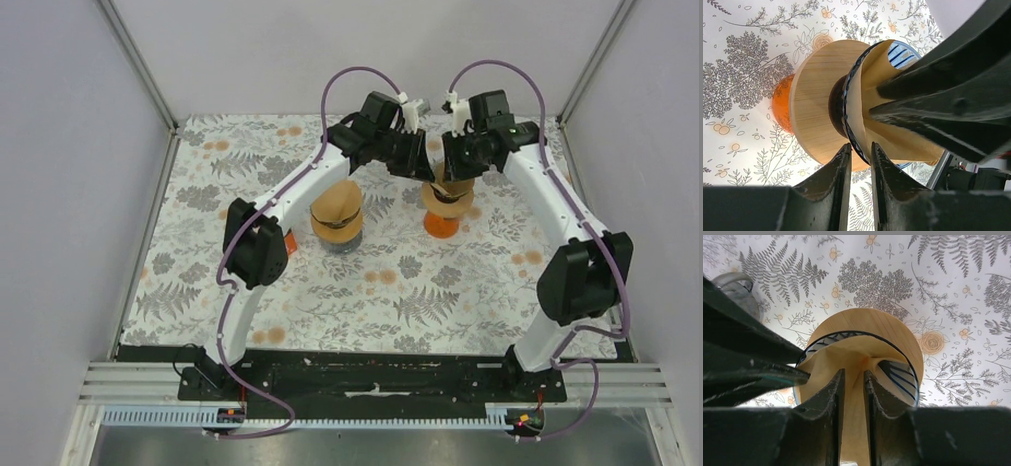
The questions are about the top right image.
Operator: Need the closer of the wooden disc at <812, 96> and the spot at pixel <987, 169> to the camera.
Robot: Of the wooden disc at <812, 96> and the spot at pixel <987, 169>, the camera is closer to the wooden disc at <812, 96>.
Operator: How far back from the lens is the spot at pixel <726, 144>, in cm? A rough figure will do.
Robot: Relative to the camera, the spot at pixel <726, 144> sits at a depth of 27 cm.
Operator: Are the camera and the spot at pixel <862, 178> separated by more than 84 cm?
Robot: Nope.
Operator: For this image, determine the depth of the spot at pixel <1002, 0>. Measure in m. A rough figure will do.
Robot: Along the camera's viewing axis, the spot at pixel <1002, 0> is 0.09 m out.
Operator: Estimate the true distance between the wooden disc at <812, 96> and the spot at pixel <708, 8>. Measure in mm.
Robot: A string stretched from the wooden disc at <812, 96> to the spot at pixel <708, 8> would measure 188 mm.
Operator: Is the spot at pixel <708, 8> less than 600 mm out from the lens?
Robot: Yep.
